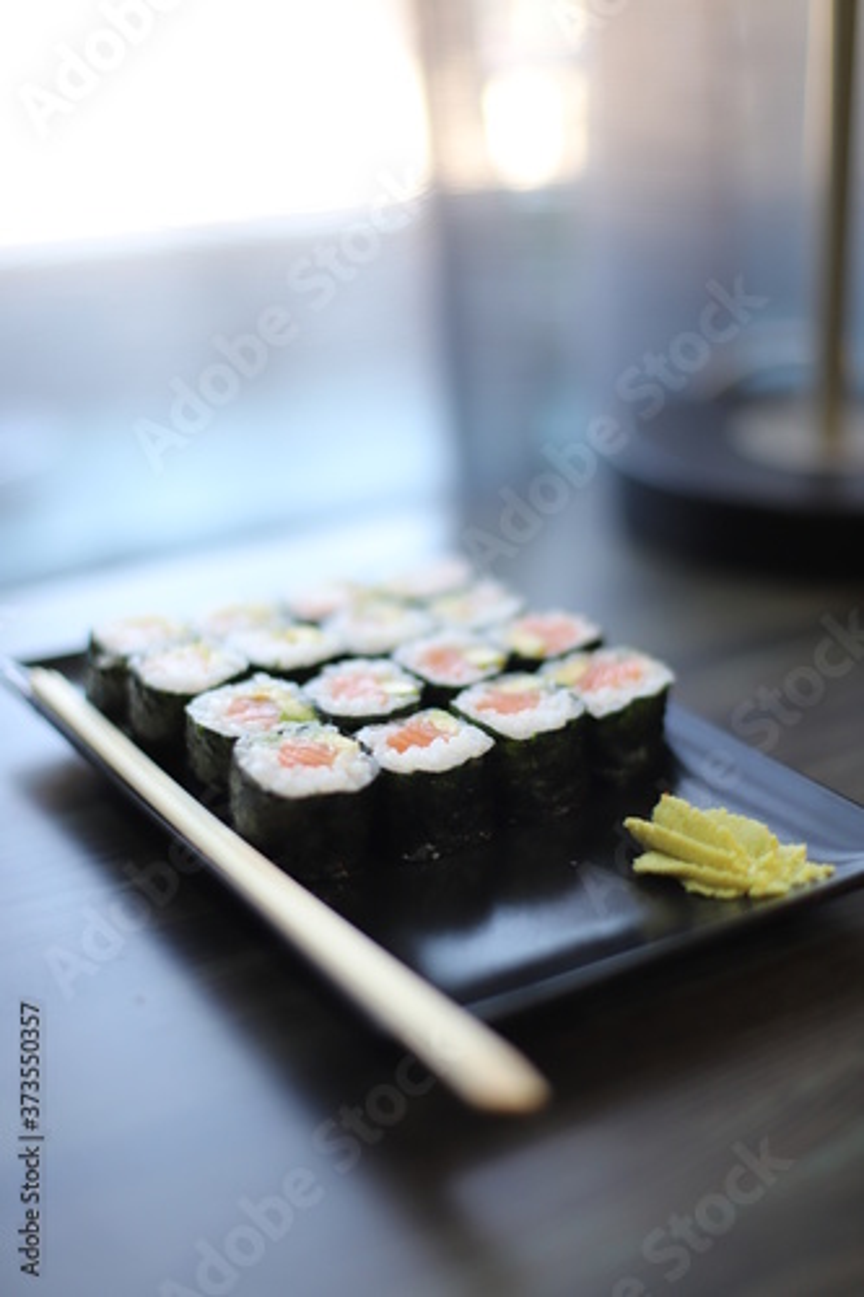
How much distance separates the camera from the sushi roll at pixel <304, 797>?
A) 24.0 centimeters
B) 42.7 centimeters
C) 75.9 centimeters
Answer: B) 42.7 centimeters
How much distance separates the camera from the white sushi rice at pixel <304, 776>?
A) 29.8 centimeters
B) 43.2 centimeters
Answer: B) 43.2 centimeters
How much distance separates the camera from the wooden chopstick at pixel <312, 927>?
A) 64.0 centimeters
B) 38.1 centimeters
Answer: B) 38.1 centimeters
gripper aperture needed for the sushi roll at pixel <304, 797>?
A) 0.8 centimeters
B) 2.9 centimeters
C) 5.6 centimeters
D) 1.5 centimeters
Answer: B) 2.9 centimeters
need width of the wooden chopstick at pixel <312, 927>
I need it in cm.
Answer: 0.9 centimeters.
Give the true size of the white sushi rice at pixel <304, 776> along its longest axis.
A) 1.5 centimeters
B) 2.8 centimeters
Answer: B) 2.8 centimeters
